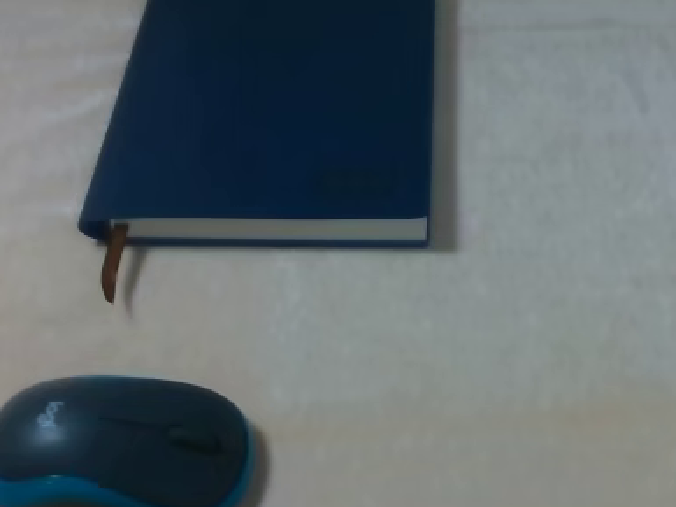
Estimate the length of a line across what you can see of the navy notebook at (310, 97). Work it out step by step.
True span ≈ 15.4 cm
Edges: (118, 95), (430, 99)
Span in the image = √((430 - 118)² + (99 - 95)²) = 312 px
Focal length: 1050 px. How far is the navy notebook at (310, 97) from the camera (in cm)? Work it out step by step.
Distance from the camera = focal length · true span / span in the image = 1050 · 15.4 / 312 = 51.8 cm
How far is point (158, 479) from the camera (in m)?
0.379
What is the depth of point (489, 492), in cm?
41.5
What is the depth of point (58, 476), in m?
0.371
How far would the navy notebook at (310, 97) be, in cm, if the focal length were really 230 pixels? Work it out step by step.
Distance from the camera = focal length · true span / span in the image = 230 · 15.4 / 312 = 11.4 cm
